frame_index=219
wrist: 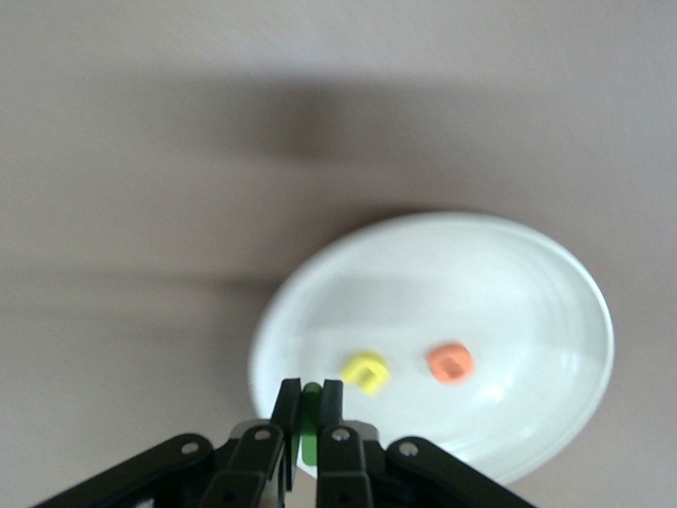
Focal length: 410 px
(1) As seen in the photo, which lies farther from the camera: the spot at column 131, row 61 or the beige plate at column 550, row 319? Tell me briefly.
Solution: The beige plate at column 550, row 319, I'd say.
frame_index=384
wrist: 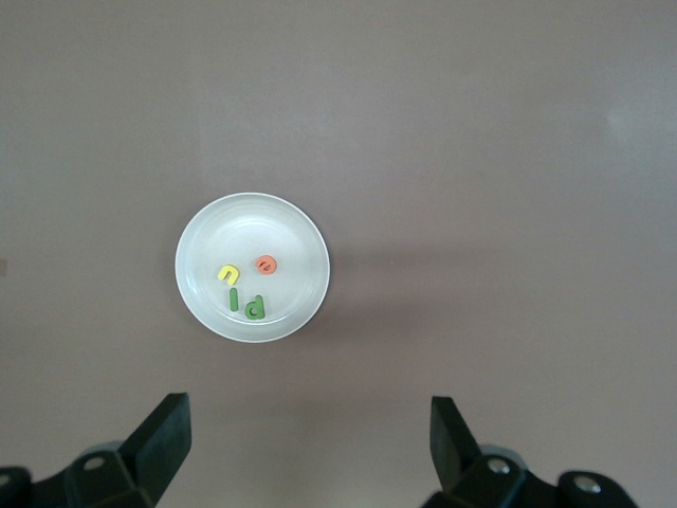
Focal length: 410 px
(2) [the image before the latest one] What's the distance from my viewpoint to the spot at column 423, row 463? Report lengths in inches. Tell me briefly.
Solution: About 4.1 inches.
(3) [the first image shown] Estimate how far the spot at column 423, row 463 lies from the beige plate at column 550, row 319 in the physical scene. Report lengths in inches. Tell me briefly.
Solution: About 6.5 inches, straight-line.
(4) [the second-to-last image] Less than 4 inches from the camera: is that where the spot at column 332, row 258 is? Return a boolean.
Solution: False
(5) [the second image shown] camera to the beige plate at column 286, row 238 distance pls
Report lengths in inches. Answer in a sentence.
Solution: I'd estimate 21.6 inches.
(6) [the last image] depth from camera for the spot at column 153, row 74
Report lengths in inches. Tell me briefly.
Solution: Roughly 20.0 inches from the viewpoint.
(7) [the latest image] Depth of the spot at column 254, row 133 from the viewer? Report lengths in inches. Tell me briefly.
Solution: Looks like 20.7 inches.
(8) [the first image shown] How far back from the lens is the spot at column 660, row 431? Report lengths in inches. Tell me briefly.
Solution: Approximately 11.2 inches.
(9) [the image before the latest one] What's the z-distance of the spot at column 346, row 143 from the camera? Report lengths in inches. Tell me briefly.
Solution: Somewhere near 7.8 inches.
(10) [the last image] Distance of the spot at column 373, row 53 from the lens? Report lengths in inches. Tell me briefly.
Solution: Roughly 20.3 inches.
